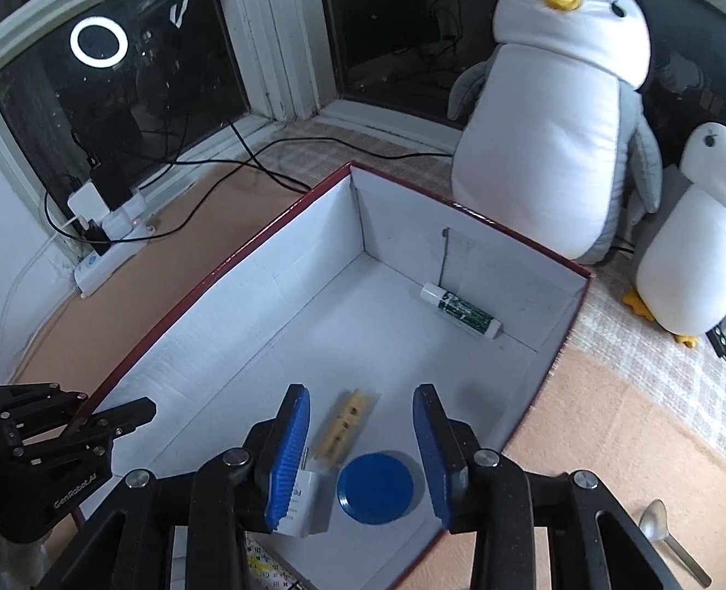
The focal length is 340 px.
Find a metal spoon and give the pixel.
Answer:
(671,534)

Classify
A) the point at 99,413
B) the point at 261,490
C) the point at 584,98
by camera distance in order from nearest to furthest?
the point at 261,490 < the point at 99,413 < the point at 584,98

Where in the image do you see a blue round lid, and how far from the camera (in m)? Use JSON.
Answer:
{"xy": [375, 488], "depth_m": 0.194}

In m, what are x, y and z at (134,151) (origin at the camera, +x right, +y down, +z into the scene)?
(-0.355, -0.228, 0.402)

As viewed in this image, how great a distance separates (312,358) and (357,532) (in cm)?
14.0

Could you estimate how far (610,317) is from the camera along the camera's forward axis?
262 mm

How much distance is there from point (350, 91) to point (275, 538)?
2.001 ft

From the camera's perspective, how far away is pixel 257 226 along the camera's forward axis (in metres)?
0.372

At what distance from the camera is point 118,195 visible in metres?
0.348

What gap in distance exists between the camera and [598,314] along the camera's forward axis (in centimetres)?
26.5

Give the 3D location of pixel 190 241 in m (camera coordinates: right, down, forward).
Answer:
(-0.211, -0.067, 0.373)

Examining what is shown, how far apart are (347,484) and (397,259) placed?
190 millimetres

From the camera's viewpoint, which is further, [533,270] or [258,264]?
[258,264]

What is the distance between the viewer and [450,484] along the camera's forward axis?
0.067 meters

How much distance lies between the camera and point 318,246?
10.55 inches

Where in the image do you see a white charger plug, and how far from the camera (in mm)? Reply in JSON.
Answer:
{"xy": [304, 507], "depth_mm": 181}

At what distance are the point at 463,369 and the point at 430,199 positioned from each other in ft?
0.427

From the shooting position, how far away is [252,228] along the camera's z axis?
1.213 feet

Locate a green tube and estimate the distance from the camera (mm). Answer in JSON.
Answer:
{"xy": [463, 309], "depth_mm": 263}

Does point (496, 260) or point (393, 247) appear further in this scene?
point (393, 247)

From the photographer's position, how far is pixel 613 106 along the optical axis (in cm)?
16.9
